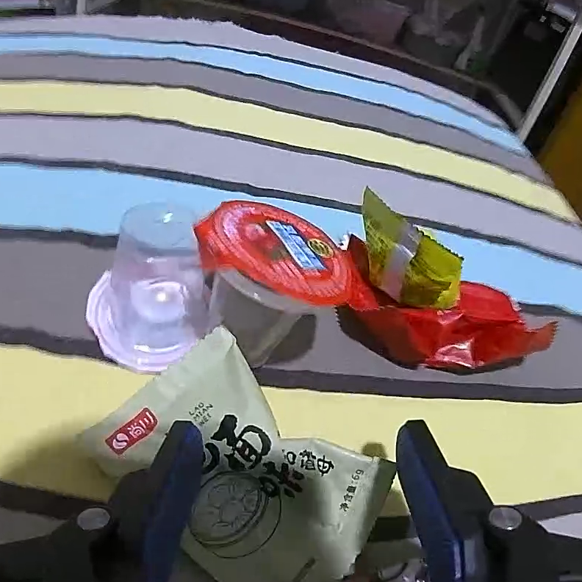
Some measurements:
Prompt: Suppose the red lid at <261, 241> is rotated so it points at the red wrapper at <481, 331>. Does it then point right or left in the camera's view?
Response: right

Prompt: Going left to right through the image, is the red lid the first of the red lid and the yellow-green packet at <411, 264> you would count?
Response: yes

